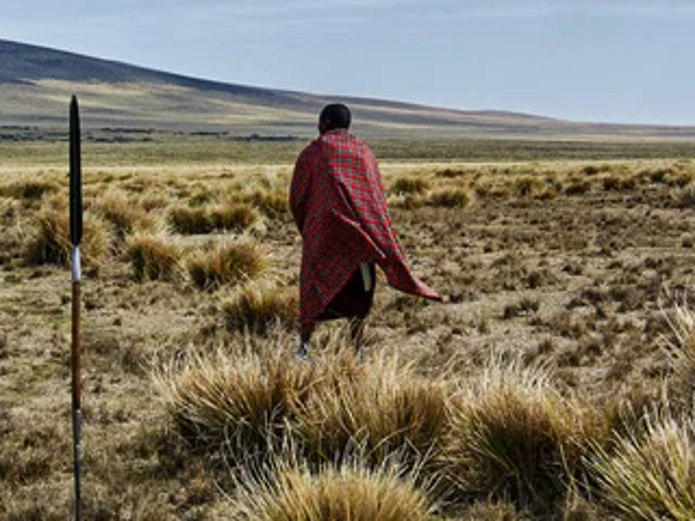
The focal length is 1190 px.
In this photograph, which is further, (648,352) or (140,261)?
(140,261)

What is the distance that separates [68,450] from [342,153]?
2789 mm

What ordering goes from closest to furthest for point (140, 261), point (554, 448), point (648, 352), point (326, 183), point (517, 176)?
point (554, 448)
point (326, 183)
point (648, 352)
point (140, 261)
point (517, 176)

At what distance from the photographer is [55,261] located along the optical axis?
1833cm

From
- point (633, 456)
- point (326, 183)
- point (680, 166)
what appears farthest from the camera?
point (680, 166)

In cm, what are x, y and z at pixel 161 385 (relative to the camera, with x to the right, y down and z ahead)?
(-120, 81, 785)

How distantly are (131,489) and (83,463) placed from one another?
707 millimetres

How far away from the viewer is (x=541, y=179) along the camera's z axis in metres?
39.1

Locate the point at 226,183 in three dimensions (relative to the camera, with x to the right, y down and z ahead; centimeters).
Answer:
(-364, -235, 3632)

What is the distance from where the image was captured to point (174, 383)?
7873 millimetres

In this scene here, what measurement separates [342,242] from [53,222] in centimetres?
1085

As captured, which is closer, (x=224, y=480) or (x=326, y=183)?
(x=224, y=480)

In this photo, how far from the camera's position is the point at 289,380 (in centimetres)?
759

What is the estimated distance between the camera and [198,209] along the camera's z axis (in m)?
23.8

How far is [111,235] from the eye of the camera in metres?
20.2

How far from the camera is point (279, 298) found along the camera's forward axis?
12.6 metres

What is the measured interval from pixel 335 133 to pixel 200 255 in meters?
7.68

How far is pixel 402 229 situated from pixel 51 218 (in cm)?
782

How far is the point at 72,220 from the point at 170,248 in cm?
1124

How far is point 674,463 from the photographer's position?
539cm

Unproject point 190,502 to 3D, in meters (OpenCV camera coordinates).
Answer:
(-0.87, 1.34, 6.71)

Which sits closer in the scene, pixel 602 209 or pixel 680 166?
pixel 602 209

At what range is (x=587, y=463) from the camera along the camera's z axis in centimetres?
640
